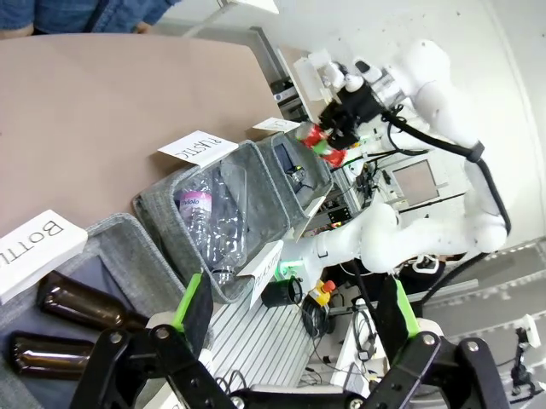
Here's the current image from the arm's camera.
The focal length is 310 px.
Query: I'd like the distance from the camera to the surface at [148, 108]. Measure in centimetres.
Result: Around 50.9 cm.
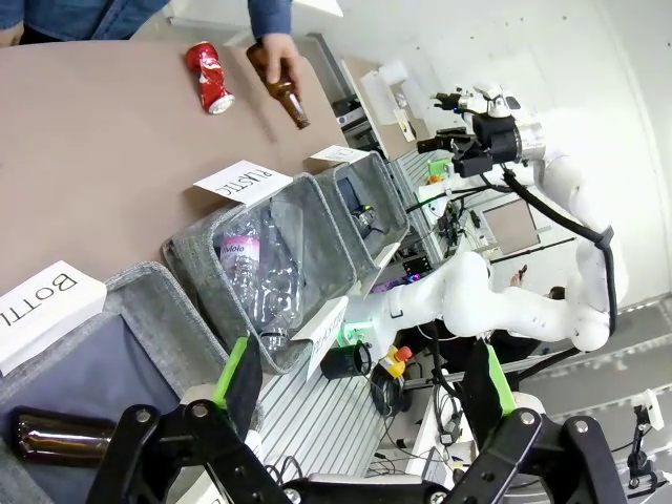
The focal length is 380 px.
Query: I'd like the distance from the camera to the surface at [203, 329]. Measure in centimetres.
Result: Around 37.9 cm.
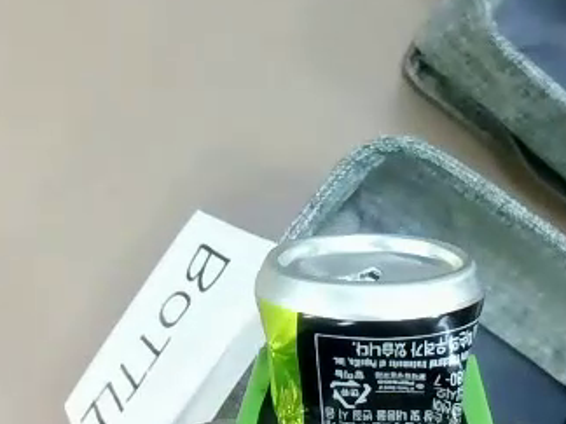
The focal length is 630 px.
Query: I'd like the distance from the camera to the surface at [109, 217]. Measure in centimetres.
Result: Around 34.8 cm.
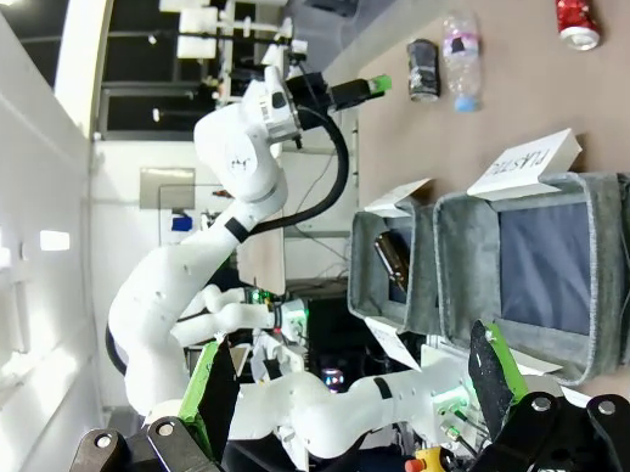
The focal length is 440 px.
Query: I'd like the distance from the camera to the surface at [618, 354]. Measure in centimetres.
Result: Around 34.8 cm.
